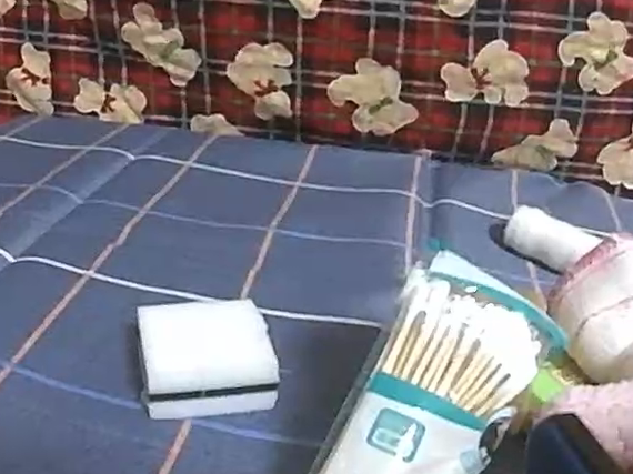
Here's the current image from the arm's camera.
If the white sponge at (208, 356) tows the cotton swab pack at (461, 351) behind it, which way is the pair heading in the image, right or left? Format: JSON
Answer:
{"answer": "left"}
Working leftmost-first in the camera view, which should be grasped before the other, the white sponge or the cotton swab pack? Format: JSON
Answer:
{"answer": "the white sponge"}
